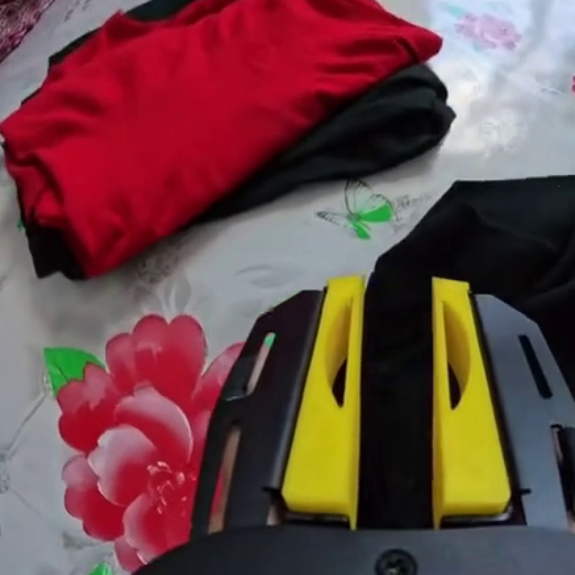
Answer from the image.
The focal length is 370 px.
From the lens, the surface at <146, 283> is about 28.5 cm away.
The surface at <194, 424> is at a depth of 25.0 cm.
The surface at <183, 334> appears at a camera distance of 26.9 cm.
